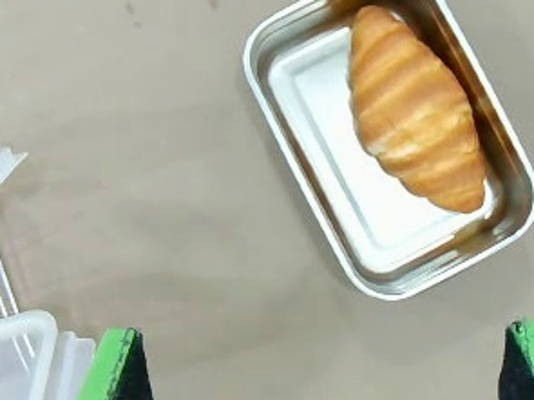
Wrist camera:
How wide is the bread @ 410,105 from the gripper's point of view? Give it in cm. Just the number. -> 6.9
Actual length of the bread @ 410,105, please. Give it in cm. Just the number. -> 12.5
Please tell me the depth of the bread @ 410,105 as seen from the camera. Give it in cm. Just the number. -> 38.9
